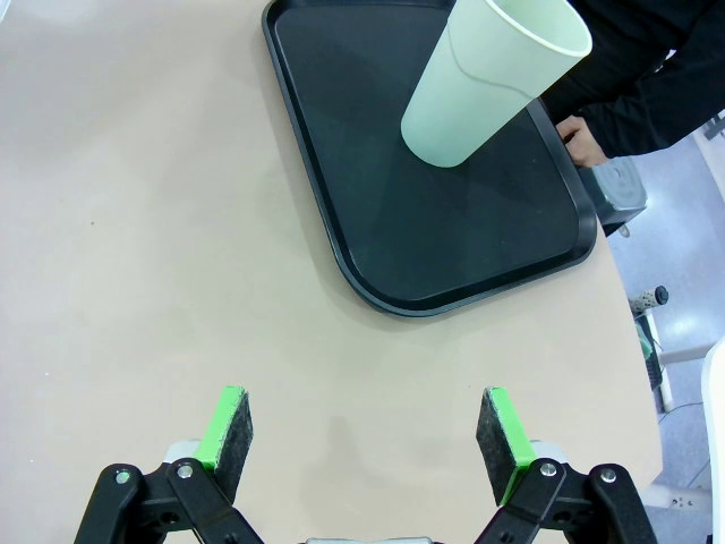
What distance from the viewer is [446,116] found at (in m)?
0.273

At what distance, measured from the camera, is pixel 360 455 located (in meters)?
0.262

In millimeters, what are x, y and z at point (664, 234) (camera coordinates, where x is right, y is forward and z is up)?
(1540, 1688, 239)

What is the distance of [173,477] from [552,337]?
0.317m

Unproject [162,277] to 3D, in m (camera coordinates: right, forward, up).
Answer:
(-0.139, 0.259, 0.002)

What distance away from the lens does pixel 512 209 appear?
0.343 meters

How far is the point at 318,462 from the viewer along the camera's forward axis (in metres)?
0.253

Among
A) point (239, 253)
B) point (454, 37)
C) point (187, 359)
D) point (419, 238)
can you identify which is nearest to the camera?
point (454, 37)

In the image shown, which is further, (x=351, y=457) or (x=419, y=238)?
(x=419, y=238)

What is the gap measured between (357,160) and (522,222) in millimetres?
155

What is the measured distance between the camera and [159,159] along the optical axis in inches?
10.96

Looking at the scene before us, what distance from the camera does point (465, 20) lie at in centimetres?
20.3

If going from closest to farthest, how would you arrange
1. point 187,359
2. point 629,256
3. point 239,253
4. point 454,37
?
point 454,37, point 187,359, point 239,253, point 629,256

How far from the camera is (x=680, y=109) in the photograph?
1.230 feet

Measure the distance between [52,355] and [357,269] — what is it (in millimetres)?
231

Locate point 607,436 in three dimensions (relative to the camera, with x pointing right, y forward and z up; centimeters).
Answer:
(22.7, 31.4, -14.5)

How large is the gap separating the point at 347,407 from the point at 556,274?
0.718 ft

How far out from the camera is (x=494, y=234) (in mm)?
330

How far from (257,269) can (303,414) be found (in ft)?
0.340

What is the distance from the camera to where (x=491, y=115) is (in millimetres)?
257

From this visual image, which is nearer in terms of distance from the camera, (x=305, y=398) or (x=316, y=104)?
(x=305, y=398)

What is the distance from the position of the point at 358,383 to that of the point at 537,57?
0.236 metres

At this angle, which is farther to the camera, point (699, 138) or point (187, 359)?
point (699, 138)
